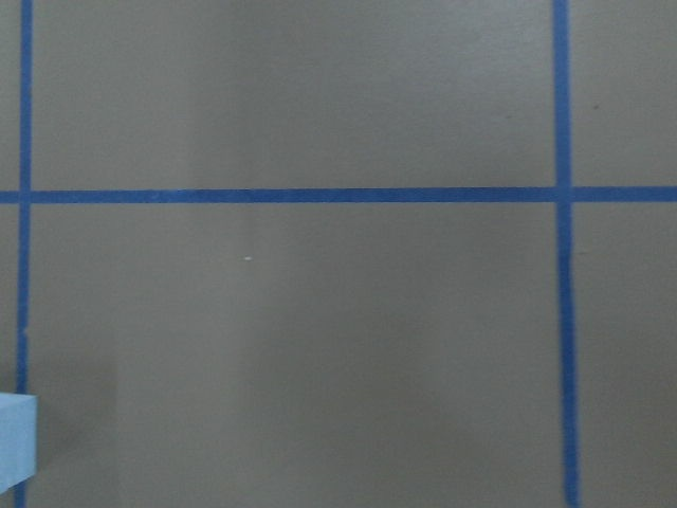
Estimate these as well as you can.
In this picture, how far from the camera is the surface at (318, 31)? Measure in centimeters. Number only. Answer: 34.3
Checking: how far is the surface at (399, 124) from my camera right now? Measure in centimeters. Number only. Answer: 33.3
Checking: how far is the surface at (362, 237) from my camera right now? Measure in centimeters. Number only. Answer: 33.3
